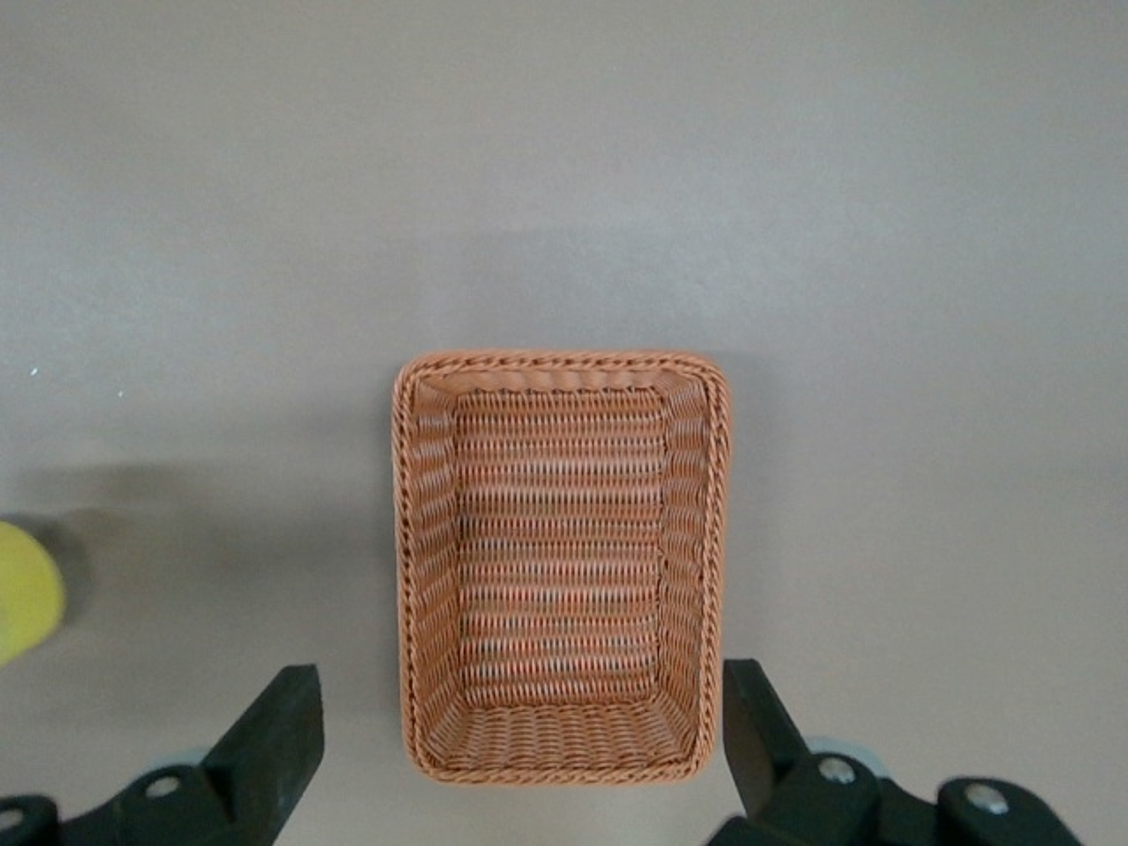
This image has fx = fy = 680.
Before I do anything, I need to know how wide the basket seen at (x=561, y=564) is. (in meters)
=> approximately 0.25 m
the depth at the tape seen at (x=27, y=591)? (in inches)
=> approximately 20 in
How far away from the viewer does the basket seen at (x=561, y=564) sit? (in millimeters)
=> approximately 569 mm
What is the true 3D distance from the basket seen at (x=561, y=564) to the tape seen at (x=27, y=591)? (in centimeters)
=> approximately 41 cm
